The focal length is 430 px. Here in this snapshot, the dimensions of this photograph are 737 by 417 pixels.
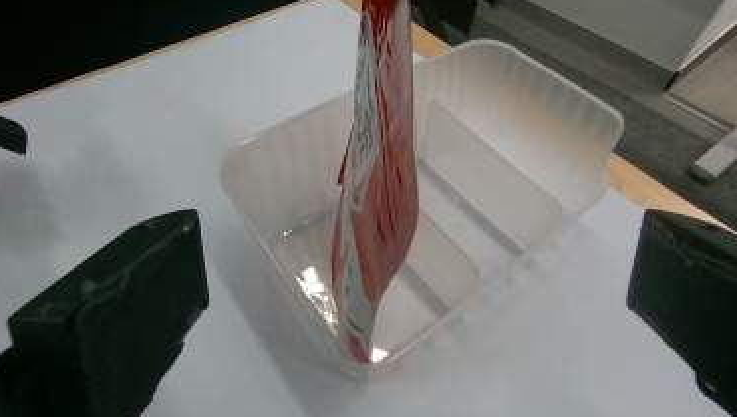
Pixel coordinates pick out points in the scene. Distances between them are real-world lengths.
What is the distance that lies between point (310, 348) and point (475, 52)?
0.244m

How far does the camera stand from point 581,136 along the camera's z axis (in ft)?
0.981

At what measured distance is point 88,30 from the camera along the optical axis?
59.2 centimetres

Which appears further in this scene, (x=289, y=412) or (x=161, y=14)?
(x=161, y=14)

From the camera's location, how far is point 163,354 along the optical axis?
7.4 cm

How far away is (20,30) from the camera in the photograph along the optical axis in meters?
0.546

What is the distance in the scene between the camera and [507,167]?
11.46 inches

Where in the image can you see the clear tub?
[515,149]

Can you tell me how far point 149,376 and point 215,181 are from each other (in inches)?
11.92

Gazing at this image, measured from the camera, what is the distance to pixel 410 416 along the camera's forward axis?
0.252m

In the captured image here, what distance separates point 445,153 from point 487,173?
43 millimetres

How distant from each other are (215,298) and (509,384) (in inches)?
7.77

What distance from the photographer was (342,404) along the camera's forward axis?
0.256 metres

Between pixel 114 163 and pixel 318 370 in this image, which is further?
pixel 114 163

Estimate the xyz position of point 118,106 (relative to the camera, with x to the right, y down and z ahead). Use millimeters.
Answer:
(-236, -97, 409)

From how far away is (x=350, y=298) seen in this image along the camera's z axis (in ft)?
0.595

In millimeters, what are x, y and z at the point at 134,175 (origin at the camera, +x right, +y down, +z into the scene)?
(-192, -27, 358)

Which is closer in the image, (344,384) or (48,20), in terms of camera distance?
(344,384)
